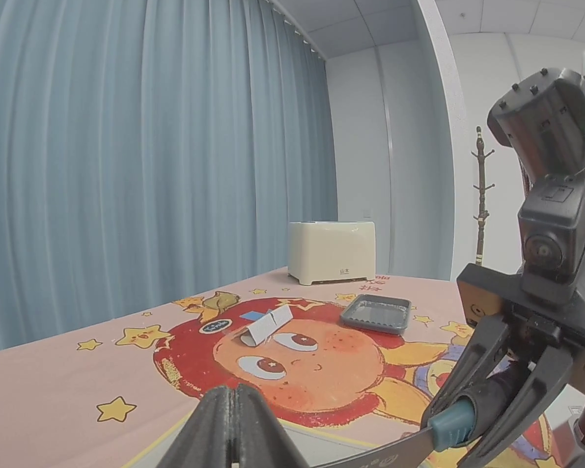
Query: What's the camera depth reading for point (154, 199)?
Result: 963 millimeters
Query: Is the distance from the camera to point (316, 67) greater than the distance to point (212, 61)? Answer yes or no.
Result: Yes
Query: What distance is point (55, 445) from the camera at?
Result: 98 millimeters
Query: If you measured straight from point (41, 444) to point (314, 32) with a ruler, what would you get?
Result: 3352 millimeters
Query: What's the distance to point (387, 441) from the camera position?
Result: 167 millimeters
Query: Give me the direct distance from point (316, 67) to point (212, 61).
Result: 1832 millimeters
